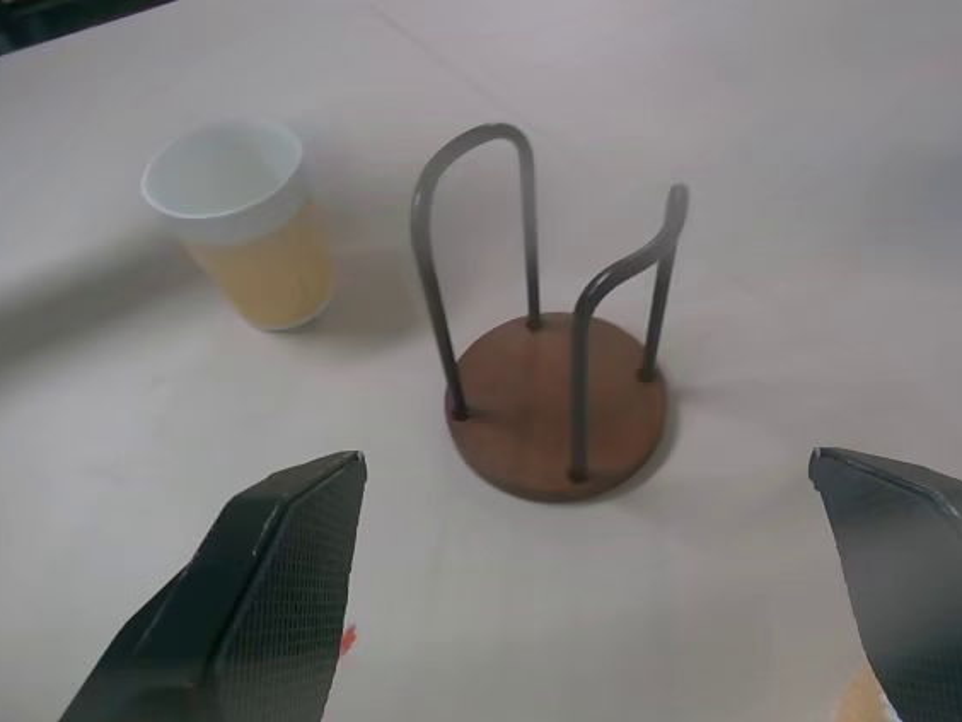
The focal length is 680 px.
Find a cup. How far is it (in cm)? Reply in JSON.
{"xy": [282, 256], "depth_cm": 32.3}
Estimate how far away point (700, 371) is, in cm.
32.4
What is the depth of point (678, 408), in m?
0.31
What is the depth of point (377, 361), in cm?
34.2
